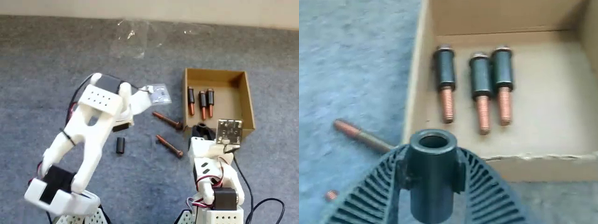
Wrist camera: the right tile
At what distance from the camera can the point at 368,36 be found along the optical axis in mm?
293

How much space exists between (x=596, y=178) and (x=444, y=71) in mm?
136

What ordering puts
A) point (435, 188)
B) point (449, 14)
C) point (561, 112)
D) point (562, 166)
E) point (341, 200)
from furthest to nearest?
point (449, 14), point (561, 112), point (562, 166), point (435, 188), point (341, 200)

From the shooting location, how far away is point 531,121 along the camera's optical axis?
0.225 m

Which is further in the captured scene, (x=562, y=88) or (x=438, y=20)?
(x=438, y=20)

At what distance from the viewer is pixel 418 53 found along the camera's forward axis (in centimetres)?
20.3

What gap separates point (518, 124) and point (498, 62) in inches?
2.15

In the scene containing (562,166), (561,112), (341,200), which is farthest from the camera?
(561,112)

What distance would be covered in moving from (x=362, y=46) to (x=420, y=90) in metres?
0.115

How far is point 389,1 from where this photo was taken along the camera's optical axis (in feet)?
1.057

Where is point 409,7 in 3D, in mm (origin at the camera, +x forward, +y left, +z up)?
(314, 44, 117)

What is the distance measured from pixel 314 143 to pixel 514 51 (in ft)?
0.628

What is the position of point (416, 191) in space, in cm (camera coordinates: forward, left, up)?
(12.3, 1.4, -3.4)

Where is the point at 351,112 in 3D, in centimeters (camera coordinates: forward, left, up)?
(24.4, 8.3, 0.0)

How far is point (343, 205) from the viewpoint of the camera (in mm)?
88

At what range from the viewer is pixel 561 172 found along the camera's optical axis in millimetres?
180

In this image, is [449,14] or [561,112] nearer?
[561,112]

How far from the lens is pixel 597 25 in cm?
23.0

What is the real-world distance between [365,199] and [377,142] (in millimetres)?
129

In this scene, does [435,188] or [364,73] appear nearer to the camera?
[435,188]

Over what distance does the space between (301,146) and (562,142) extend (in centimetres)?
20.3

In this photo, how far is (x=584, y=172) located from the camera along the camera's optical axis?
0.180 meters

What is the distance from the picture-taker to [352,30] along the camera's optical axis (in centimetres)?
30.0
